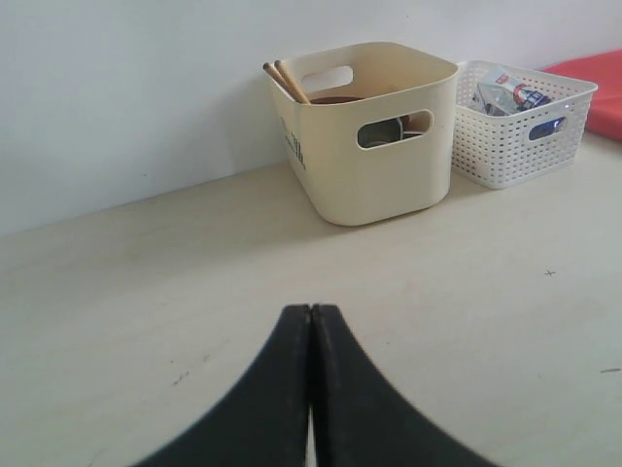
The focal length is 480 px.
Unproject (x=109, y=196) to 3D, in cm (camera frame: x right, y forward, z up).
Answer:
(-26.7, 64.2, 2.1)

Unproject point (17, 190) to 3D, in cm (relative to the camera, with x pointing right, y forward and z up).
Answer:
(-36.3, 60.1, 2.7)

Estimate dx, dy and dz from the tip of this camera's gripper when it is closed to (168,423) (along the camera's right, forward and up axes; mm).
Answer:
(-99, 213, -114)

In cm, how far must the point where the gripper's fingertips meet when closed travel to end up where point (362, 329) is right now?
27.3

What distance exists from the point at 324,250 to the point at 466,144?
215mm

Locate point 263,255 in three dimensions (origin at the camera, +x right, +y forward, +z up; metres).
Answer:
(-0.047, 0.495, -0.045)

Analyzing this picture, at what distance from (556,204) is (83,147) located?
553mm

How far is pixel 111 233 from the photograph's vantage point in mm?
587

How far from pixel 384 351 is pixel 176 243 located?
0.937ft

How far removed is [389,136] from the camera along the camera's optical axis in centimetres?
50.1

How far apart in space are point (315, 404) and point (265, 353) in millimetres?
19

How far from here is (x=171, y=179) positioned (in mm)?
659

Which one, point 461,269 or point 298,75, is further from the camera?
point 298,75

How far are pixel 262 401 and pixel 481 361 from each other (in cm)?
30.4

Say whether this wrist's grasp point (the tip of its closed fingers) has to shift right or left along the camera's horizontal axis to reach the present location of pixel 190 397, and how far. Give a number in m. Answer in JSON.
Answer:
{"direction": "left", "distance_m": 0.088}

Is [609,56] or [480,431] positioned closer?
[480,431]

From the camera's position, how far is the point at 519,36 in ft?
2.417

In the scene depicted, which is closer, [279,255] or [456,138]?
[279,255]

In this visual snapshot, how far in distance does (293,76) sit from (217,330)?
374mm

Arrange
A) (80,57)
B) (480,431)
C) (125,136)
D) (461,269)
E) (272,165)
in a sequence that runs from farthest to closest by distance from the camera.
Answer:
(272,165) > (125,136) > (80,57) > (461,269) > (480,431)

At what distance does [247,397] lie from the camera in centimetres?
7.5

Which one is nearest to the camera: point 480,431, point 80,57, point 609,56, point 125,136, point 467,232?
point 480,431

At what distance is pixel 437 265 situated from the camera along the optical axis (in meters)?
0.439

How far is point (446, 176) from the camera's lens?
20.57 inches

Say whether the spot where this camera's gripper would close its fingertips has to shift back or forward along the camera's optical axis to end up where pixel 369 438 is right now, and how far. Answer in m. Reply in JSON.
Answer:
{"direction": "back", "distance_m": 0.055}

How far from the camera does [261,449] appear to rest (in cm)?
6.1

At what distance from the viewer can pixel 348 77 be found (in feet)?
2.225
